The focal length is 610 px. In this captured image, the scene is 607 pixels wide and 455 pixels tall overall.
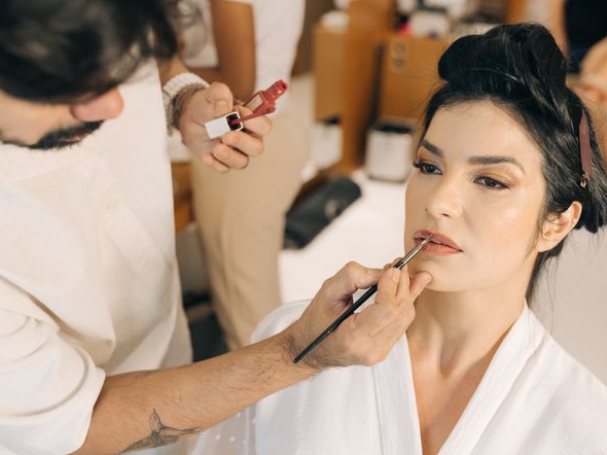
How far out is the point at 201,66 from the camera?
151cm

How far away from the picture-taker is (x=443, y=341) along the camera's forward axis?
101 cm

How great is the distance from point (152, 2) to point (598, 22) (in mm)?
2934

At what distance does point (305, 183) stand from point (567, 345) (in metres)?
1.62

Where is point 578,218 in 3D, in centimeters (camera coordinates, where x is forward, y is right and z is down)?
(95, 43, -1)

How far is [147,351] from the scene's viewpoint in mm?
1033

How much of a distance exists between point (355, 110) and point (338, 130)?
0.46ft

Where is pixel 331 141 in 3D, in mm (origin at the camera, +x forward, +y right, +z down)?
(2934, 136, -412)

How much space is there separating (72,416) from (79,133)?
0.35 m

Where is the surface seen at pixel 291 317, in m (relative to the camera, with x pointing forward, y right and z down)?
(1.11, -0.02, 0.16)

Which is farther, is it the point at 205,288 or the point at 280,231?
the point at 205,288

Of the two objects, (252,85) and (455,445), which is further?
(252,85)

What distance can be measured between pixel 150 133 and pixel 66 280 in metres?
0.29

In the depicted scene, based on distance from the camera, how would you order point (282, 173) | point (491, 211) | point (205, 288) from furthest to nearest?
point (205, 288)
point (282, 173)
point (491, 211)

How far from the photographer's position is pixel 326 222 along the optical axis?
2487 millimetres

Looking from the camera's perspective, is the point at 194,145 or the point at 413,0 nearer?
the point at 194,145

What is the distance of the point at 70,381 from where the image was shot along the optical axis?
2.48 ft

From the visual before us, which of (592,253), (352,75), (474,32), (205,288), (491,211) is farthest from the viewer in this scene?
(352,75)

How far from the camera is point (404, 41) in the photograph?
2.80m

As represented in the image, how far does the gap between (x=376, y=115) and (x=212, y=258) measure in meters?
1.74

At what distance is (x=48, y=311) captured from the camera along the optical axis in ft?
2.74

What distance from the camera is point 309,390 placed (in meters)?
1.03

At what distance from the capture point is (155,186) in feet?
3.28
